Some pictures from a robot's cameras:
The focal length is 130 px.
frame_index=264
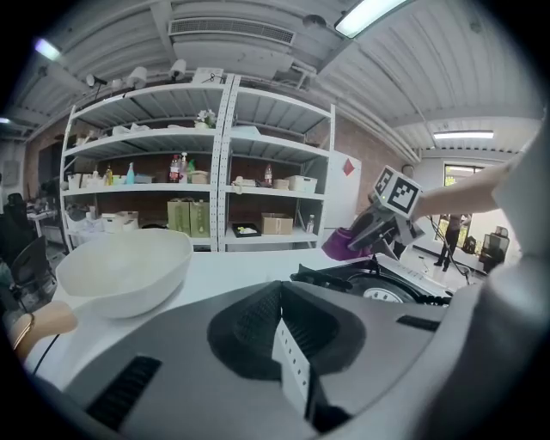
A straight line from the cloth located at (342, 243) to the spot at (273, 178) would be 1.53 meters long.
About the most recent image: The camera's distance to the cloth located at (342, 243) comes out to 0.27 meters.
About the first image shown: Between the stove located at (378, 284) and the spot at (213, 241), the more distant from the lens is the spot at (213, 241).
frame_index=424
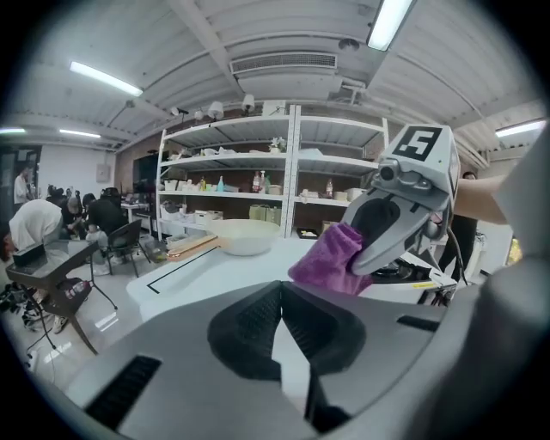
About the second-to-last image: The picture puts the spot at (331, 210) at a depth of 1.36 meters.
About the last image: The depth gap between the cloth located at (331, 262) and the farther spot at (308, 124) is 1.11 meters.
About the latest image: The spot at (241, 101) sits 1.65 meters from the camera.
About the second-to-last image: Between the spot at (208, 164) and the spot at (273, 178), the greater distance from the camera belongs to the spot at (273, 178).
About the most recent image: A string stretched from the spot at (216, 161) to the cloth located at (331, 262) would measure 1.78 meters.
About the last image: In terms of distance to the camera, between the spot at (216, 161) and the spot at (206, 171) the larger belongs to the spot at (206, 171).
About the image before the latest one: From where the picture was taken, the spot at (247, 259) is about 0.40 meters away.
